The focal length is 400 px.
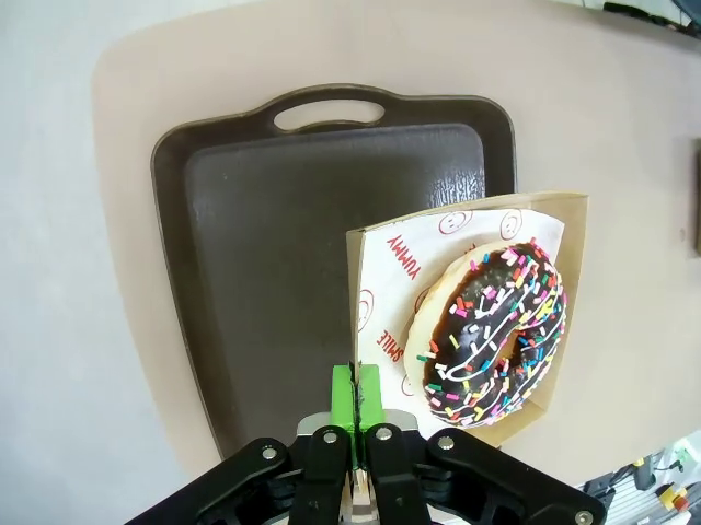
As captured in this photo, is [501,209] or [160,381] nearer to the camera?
[501,209]

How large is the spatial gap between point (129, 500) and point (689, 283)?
30.44 inches

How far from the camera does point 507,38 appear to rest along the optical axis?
0.286 meters

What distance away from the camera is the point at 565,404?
0.390m

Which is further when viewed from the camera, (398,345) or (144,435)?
(144,435)

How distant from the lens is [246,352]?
34.9 centimetres

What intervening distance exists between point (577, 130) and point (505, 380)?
0.869 ft

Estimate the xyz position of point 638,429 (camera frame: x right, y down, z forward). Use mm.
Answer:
(404, 226, 417)

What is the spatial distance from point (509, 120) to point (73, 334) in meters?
0.458

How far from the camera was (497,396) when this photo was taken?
171 mm

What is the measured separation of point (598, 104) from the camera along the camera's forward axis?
302mm

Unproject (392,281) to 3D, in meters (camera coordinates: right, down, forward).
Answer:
(0.015, 0.005, 0.141)

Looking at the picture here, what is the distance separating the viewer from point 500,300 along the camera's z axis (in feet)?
0.497

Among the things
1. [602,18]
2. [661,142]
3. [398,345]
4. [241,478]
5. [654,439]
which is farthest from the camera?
[654,439]

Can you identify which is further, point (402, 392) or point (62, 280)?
point (62, 280)

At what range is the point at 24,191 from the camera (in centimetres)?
30.1

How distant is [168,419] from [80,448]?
0.166 m

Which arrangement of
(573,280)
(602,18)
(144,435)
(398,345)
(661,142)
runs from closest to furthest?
(398,345), (573,280), (602,18), (661,142), (144,435)

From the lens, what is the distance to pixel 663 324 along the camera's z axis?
1.218ft

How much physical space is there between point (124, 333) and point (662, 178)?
1.899ft

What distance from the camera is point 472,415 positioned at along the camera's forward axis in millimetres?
167

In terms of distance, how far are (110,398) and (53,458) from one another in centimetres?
19.3

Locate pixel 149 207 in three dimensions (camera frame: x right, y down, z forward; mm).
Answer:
(-175, -53, 313)
